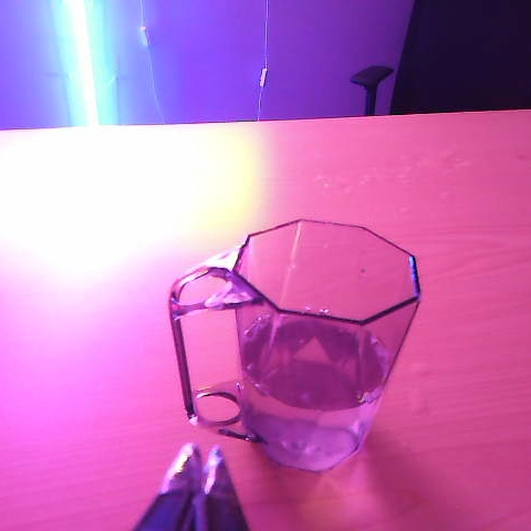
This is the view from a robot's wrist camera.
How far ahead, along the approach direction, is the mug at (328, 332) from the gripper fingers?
~8.7 cm
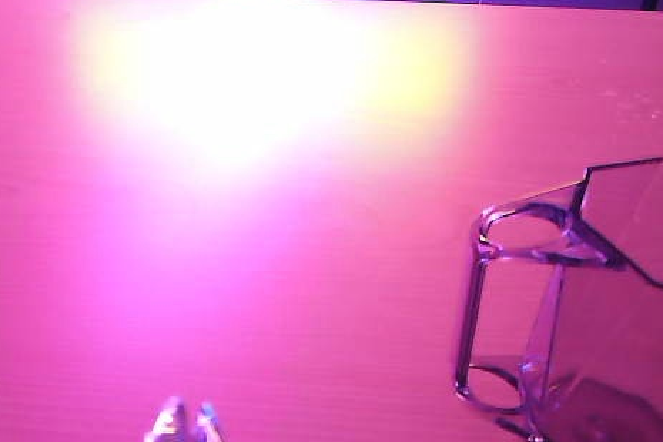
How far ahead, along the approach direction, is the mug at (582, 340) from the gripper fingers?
~8.5 cm
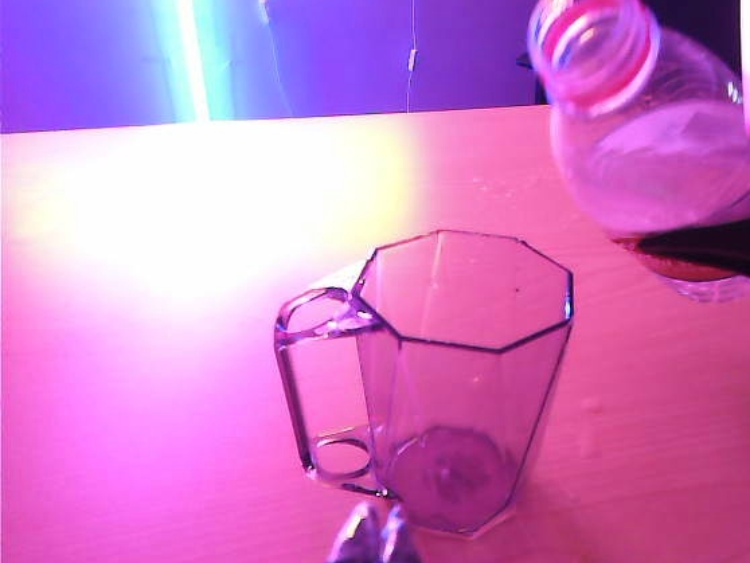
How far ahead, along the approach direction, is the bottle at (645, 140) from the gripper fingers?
~12.9 cm
